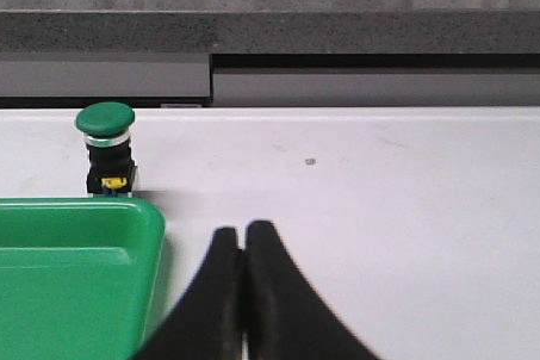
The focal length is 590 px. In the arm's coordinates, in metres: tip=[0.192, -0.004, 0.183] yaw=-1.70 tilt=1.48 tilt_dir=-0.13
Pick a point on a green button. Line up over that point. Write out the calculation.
Green button: at (105, 118)
Spot straight below the gripper: below the picture
Gap right in the picture ≈ -0.093 m
Gap up in the picture ≈ 0.250 m
Picture right, in the arm's axes = (cos(yaw), sin(yaw)) = (cos(-1.70), sin(-1.70)) = (-0.129, -0.992)
Picture up, in the arm's axes = (-sin(yaw), cos(yaw)) = (0.992, -0.129)
Move = gap right × picture right + gap up × picture up = -0.093 × (-0.129, -0.992) + 0.250 × (0.992, -0.129) = (0.260, 0.060) m
Target = tip + move = (0.192, -0.004) + (0.260, 0.060) = (0.452, 0.056) m
Distance to move = √(0.260² + 0.060²) = 0.267 m
Lined up already (within 0.02 m)? 0.267 ≥ 0.02, so no
